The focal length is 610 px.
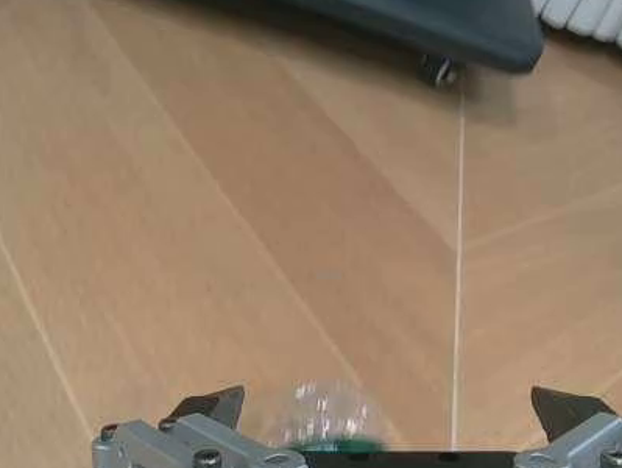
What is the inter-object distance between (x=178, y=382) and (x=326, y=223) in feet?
0.55

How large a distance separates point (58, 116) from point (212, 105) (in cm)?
11.8

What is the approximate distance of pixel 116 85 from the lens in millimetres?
502

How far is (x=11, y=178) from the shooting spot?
405 millimetres

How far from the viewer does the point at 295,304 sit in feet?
1.27

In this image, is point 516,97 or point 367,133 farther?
point 516,97

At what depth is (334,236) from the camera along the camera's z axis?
43.9 cm

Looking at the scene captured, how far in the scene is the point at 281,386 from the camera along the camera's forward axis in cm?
34.3

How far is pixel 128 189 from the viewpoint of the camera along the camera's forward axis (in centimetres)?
42.3

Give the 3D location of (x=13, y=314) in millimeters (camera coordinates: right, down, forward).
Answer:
(-158, 43, 336)

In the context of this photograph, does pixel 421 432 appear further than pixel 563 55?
No

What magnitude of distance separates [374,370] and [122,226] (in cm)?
18.3

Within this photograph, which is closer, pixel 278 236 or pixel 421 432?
pixel 421 432

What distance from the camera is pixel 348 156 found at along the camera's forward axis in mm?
512

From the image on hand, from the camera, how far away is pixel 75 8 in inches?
22.21

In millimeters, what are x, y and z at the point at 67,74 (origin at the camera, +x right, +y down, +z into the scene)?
(-189, -124, 496)

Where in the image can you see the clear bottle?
(323,414)

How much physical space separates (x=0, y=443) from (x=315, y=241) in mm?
224
